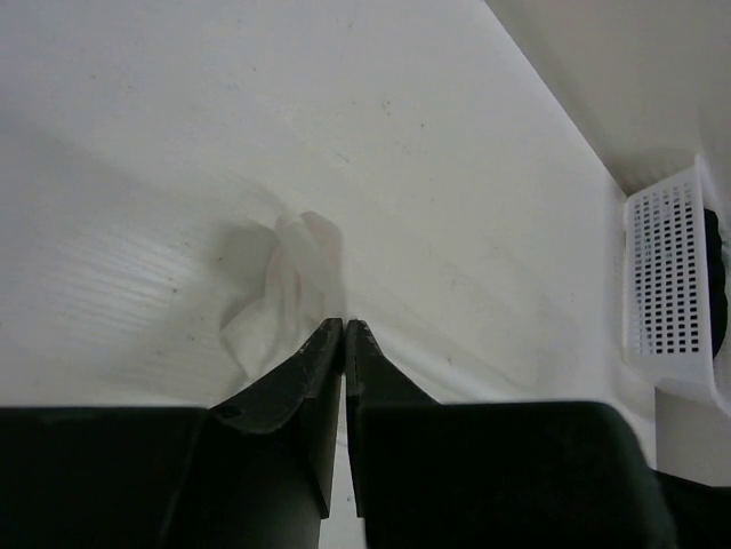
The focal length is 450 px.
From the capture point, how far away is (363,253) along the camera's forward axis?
11.85 inches

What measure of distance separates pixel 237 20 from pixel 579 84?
49.1 cm

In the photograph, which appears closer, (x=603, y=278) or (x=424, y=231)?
(x=424, y=231)

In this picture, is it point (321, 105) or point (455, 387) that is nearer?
point (321, 105)

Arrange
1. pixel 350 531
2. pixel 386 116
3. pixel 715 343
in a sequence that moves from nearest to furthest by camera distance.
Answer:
pixel 350 531, pixel 386 116, pixel 715 343

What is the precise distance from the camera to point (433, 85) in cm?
37.7

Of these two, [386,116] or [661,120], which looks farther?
[661,120]

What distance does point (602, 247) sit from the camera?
61.8cm

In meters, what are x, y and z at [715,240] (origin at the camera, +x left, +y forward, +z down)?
(-0.573, 0.704, -0.064)

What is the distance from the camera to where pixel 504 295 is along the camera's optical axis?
42.0 centimetres

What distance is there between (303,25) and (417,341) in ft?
0.746

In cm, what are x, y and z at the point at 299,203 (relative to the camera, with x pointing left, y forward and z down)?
(3.4, 26.8, -4.7)

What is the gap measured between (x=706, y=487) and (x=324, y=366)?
1.256 feet

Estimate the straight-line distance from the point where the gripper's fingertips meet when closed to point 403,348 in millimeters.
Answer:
175

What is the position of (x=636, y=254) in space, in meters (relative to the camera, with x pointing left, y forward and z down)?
(-0.419, 0.660, -0.040)

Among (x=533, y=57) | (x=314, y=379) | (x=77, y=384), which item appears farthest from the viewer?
(x=533, y=57)

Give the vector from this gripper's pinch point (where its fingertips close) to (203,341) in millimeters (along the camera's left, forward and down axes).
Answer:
(71, 70, 13)

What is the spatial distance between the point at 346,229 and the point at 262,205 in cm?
6.3

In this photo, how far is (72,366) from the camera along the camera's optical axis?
7.13 inches

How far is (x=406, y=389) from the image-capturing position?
8.7 cm

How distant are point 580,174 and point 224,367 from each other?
55.1 cm

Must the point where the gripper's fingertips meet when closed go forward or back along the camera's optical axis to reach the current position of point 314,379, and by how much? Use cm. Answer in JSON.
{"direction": "back", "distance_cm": 5.5}

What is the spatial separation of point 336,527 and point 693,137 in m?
0.695

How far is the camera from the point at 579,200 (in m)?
0.579

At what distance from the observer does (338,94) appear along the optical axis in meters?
0.300

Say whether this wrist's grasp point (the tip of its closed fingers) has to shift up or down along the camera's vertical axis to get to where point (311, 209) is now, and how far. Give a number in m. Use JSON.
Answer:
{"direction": "up", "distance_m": 0.060}

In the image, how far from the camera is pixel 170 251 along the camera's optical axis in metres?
0.213
